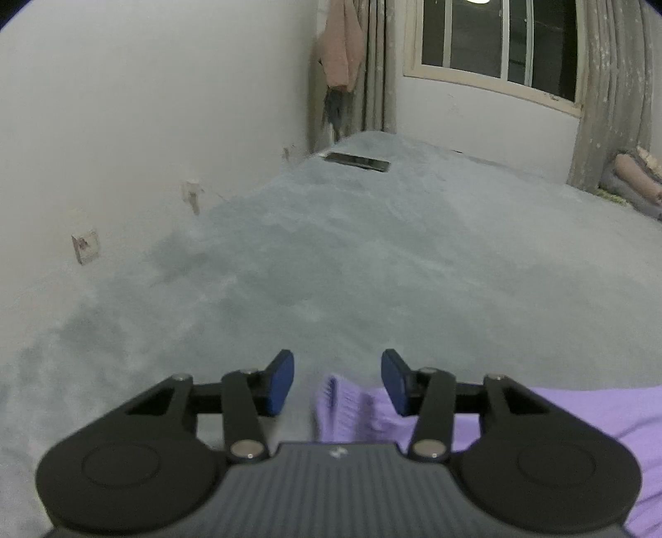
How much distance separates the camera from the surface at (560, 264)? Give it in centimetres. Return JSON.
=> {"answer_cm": 35.3}
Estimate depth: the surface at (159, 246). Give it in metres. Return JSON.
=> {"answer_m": 0.306}
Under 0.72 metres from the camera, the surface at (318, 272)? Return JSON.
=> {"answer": true}
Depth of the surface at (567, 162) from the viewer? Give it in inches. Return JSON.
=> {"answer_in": 68.2}
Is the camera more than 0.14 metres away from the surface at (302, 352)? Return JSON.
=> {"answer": true}
